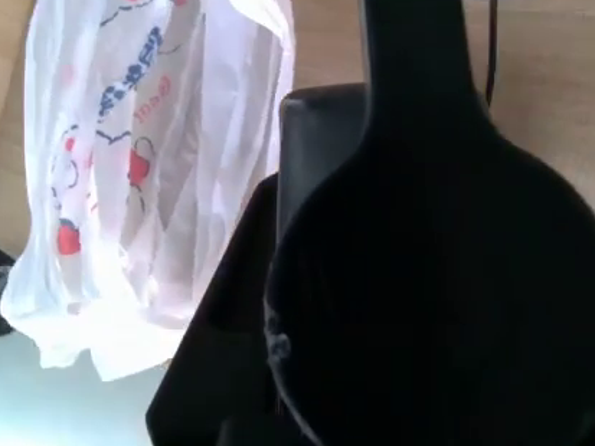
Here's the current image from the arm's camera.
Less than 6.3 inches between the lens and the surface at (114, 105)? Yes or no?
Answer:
no
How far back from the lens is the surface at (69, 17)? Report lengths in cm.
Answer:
About 35.4 centimeters.
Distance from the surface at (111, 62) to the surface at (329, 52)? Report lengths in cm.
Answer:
That's roughly 17.5 centimeters.
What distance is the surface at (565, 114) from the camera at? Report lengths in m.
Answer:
0.289 meters, roughly.
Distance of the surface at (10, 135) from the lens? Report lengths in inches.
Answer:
The camera is 25.7 inches from the surface at (10, 135).
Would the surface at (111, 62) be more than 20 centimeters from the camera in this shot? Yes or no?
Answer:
yes
